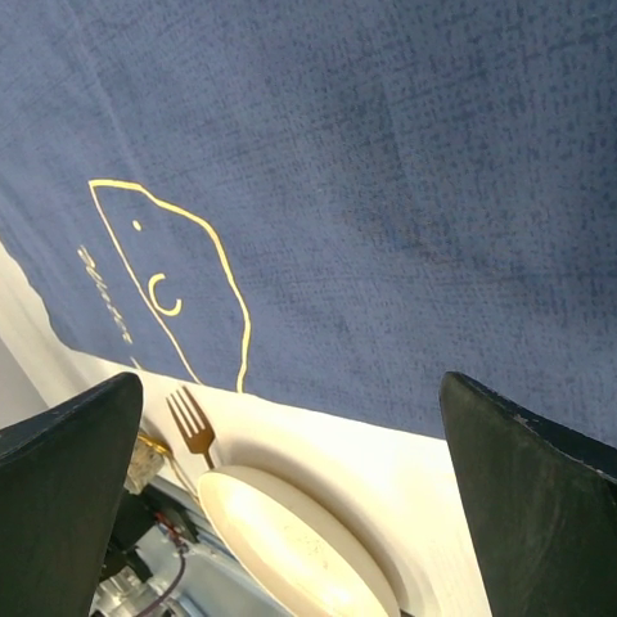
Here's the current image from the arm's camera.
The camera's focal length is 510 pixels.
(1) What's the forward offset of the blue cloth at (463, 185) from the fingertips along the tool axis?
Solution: Approximately 0.048 m
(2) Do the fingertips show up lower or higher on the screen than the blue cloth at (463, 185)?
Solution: Lower
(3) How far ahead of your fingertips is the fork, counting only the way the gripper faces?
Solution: Approximately 0.106 m
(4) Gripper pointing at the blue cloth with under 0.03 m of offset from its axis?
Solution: No
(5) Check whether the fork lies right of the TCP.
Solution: No
